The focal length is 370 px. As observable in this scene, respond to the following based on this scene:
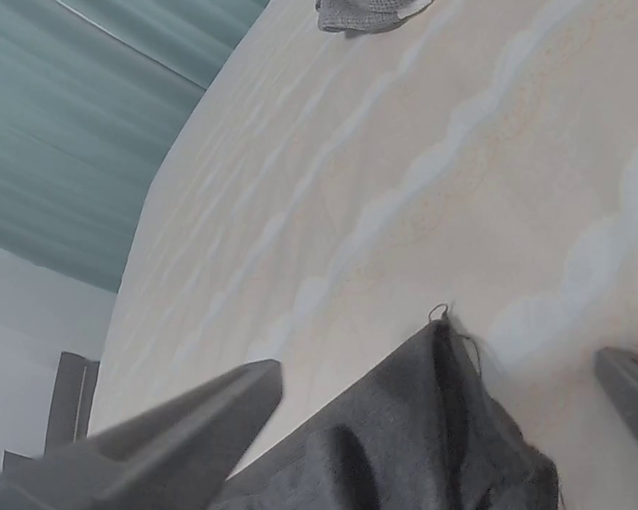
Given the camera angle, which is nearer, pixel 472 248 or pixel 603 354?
pixel 603 354

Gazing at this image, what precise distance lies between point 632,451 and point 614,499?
0.012 metres

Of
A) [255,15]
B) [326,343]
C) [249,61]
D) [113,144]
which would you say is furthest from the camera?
[113,144]

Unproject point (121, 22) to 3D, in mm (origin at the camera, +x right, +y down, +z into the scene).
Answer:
(-838, -844, 1257)

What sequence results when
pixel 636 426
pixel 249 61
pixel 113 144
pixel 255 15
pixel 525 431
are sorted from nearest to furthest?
pixel 636 426
pixel 525 431
pixel 249 61
pixel 255 15
pixel 113 144

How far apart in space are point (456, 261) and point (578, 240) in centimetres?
4.1

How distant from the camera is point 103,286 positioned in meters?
2.461

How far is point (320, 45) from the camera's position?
0.319 meters

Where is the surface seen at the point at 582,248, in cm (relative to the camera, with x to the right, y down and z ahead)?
(6.7, 0.1, 8.0)

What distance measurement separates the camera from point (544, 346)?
3.28 inches

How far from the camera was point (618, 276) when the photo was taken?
2.76 inches

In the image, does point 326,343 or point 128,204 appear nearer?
point 326,343

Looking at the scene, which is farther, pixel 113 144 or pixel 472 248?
pixel 113 144

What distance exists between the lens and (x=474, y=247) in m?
0.110

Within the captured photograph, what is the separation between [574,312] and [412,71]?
145 mm

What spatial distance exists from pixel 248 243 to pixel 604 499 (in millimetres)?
250

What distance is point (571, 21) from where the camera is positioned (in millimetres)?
95

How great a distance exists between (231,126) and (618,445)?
525 mm

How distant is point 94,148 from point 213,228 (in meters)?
1.713

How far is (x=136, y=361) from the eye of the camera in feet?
1.693

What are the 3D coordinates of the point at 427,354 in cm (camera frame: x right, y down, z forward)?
(2.9, 2.8, 10.0)

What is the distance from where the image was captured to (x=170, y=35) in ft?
4.330

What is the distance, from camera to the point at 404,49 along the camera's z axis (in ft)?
0.614
